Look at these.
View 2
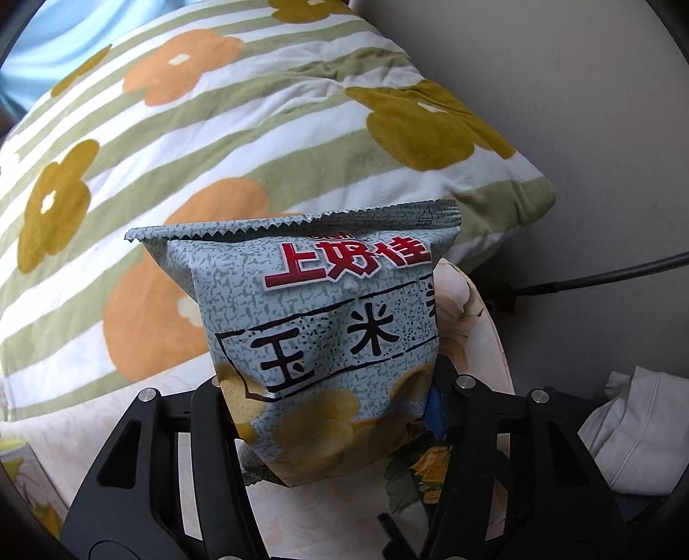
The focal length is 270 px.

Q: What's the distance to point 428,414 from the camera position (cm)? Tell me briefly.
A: 8.0 centimetres from the camera.
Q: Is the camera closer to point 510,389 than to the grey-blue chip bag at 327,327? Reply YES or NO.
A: NO
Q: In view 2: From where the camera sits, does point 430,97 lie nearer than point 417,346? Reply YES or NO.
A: NO
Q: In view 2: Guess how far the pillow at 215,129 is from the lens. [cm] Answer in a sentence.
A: It's about 35.3 centimetres away.
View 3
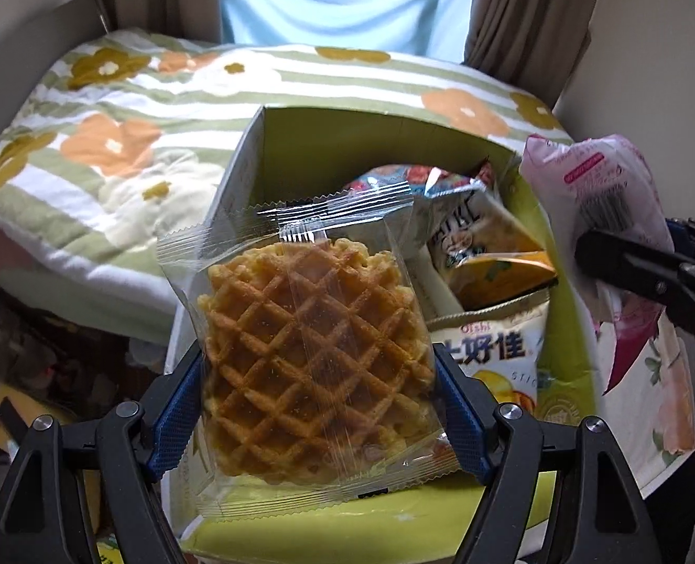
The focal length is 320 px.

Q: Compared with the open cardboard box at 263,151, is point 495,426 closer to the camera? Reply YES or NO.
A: YES
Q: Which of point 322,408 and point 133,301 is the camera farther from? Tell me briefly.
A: Point 133,301, I'd say.
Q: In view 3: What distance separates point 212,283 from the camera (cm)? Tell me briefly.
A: Looks like 10.3 centimetres.
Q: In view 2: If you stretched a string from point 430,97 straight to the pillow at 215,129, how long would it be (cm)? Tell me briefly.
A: Best guess: 38.0 centimetres.
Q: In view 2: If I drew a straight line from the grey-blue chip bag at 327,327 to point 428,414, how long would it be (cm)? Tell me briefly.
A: 5.2 centimetres
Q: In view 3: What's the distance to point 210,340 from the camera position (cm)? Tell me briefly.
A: Maybe 9.5 centimetres.
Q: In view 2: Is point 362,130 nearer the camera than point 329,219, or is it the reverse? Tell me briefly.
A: Should be point 329,219.
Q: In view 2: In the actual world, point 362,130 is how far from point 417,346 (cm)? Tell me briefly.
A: Just about 32.0 centimetres.
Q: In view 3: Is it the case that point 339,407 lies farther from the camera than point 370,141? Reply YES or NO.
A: NO
